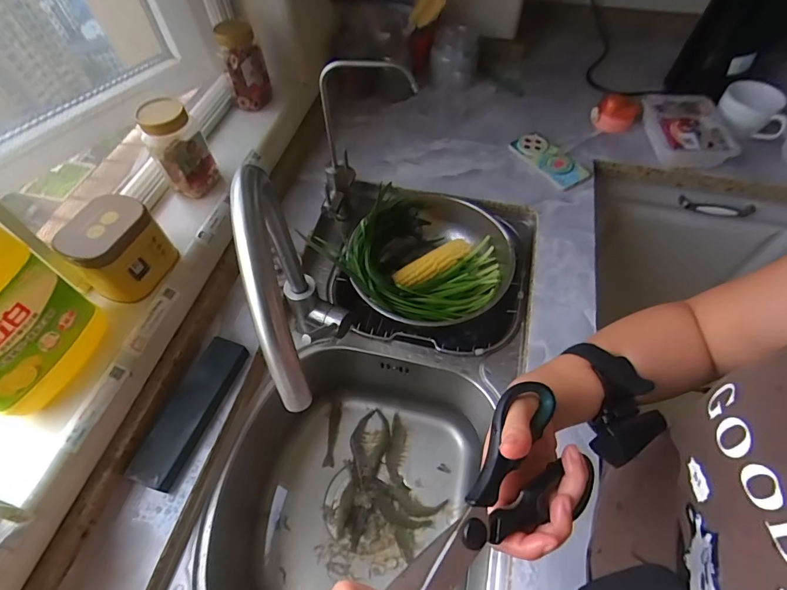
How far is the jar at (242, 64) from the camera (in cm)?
76.9
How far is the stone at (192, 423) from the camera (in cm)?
56.8
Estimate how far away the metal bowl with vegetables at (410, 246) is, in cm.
72.4
